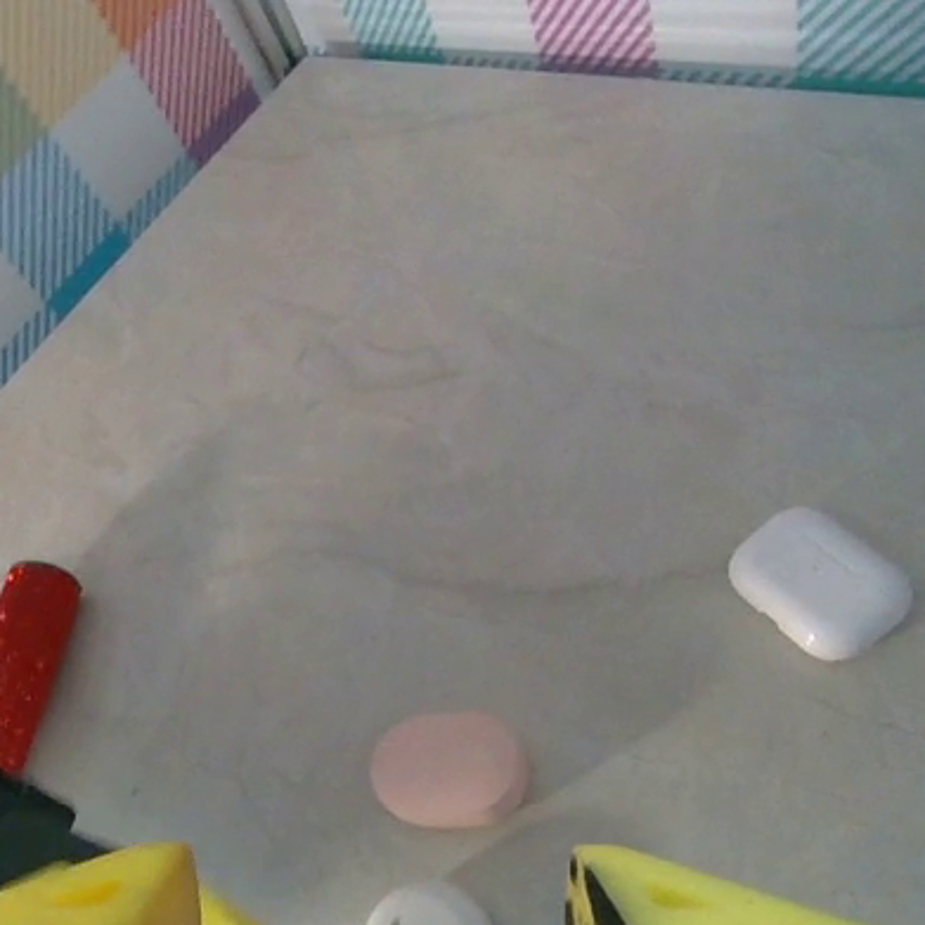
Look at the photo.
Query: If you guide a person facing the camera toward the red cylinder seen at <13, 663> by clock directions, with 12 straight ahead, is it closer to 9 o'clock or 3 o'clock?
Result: 3 o'clock
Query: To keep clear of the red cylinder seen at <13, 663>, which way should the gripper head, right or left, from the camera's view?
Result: right
